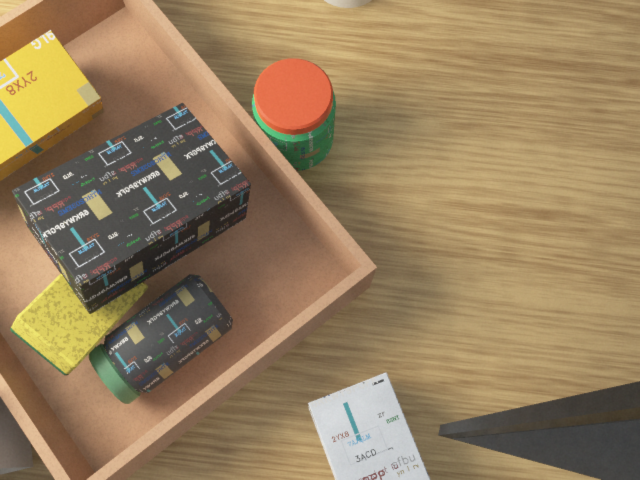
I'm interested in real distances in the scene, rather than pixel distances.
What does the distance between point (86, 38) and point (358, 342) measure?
0.418 metres

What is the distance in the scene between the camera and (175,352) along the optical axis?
591mm

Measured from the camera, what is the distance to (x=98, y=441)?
24.39 inches

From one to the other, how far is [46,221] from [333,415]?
0.270m

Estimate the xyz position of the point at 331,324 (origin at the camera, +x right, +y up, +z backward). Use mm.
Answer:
(11, -78, -655)

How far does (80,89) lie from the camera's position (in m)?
0.614

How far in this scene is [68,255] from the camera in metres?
0.531

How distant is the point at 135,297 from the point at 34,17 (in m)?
0.292

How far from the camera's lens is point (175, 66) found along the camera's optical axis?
0.726 m

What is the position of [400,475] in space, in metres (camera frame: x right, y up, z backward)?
(0.063, -0.186, -0.560)

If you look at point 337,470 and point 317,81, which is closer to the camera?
point 337,470

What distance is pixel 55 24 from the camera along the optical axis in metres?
0.699

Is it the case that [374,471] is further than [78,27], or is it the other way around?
[78,27]

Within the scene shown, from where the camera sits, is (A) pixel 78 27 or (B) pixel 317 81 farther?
(A) pixel 78 27

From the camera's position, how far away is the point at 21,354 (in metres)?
0.640

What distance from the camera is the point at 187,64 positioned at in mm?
669

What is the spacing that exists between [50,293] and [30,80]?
0.602ft

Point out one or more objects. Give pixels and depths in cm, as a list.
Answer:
- jar [296,110]: 61.3 cm
- box [134,205]: 55.9 cm
